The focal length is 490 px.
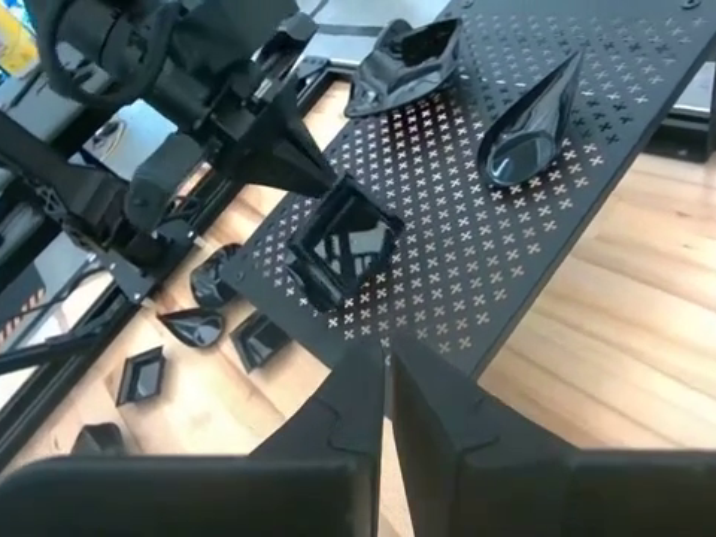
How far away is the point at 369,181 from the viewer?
1.174 ft

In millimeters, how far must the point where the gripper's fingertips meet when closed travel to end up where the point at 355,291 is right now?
198

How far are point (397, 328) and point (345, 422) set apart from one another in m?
0.215

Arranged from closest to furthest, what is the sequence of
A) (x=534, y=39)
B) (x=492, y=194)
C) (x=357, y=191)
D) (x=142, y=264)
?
(x=492, y=194)
(x=357, y=191)
(x=534, y=39)
(x=142, y=264)

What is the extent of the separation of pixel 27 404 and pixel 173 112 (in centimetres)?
55.8

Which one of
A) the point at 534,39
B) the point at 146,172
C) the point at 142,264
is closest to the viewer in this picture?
the point at 146,172

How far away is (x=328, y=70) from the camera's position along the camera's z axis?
705mm

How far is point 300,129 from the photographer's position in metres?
0.308

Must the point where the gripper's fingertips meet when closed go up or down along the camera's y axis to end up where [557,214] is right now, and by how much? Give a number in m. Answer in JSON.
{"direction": "up", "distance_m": 0.049}

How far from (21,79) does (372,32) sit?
6.007 ft

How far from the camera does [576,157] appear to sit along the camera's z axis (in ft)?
0.932

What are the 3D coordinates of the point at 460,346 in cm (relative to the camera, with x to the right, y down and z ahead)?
(5.3, 4.1, 25.5)

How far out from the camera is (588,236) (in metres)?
0.404

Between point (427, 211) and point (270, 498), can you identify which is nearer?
point (270, 498)

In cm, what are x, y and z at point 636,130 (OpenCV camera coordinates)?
(15.6, -7.7, 27.5)

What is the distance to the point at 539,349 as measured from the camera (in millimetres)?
374

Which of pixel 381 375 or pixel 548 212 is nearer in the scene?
pixel 381 375

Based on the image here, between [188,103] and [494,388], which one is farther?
[494,388]

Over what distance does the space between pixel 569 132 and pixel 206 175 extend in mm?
550

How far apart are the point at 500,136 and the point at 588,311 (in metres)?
0.158

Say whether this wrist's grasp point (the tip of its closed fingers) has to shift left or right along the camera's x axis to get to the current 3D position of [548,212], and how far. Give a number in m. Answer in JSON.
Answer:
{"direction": "right", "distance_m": 0.100}

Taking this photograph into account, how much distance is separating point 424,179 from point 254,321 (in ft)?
0.885

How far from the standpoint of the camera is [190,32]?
0.257 m

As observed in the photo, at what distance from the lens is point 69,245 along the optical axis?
837 mm

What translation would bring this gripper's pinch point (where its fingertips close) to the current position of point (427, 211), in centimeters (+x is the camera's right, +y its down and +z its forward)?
(3.8, -5.6, 20.8)

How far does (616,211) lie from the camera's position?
40.5 cm

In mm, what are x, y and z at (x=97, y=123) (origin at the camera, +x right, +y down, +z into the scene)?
(-454, -253, 824)
